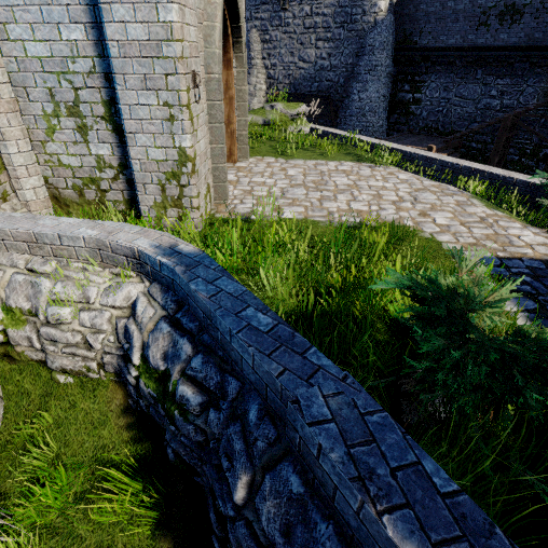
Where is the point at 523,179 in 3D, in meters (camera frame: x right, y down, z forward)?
(6.22, -2.35, 8.91)

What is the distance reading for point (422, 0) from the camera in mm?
19795

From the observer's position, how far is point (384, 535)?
1673 mm

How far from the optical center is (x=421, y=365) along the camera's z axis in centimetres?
282

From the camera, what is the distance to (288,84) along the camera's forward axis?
81.0ft

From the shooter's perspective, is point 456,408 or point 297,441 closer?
point 297,441

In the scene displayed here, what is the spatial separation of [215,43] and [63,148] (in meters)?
2.97

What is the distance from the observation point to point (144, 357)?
3720 millimetres

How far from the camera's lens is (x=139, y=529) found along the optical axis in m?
3.63

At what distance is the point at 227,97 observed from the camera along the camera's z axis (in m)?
8.82

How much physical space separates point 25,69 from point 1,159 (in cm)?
140

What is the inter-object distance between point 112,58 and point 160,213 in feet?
7.10

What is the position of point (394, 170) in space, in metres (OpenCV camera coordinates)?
(3.17, -2.72, 9.33)

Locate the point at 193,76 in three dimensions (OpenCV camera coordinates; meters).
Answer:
(-1.16, -2.84, 4.95)

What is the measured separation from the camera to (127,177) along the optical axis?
556 cm

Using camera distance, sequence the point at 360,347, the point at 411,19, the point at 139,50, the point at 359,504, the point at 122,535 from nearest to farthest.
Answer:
the point at 359,504 < the point at 360,347 < the point at 122,535 < the point at 139,50 < the point at 411,19

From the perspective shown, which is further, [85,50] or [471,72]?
[471,72]

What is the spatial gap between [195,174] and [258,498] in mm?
4444

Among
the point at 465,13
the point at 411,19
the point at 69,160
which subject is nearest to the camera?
the point at 69,160

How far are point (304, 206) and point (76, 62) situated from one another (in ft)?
14.2

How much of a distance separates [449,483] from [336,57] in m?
25.4

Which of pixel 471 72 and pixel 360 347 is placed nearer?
pixel 360 347

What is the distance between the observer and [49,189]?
5747 millimetres
